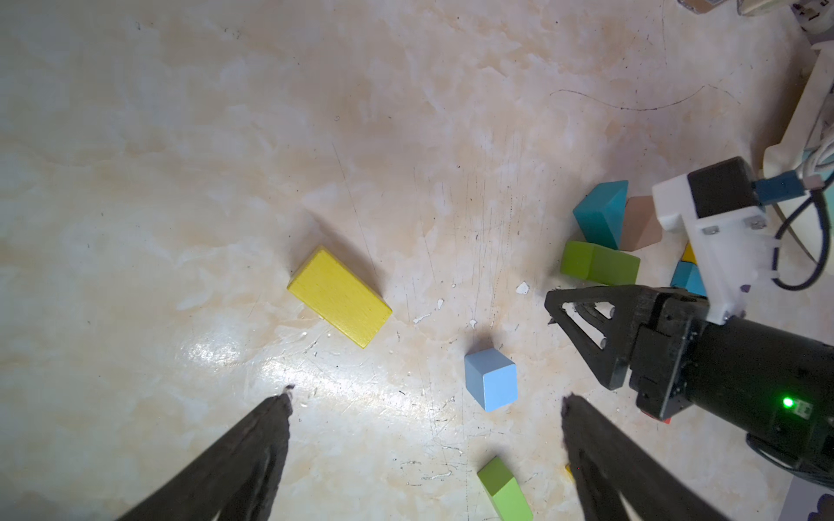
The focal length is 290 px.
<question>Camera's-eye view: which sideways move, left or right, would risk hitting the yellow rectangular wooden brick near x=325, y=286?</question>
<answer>left</answer>
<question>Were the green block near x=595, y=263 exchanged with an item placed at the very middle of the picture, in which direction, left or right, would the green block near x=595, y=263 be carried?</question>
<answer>left</answer>
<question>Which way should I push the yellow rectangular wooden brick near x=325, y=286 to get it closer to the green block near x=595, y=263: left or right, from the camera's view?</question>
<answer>right</answer>
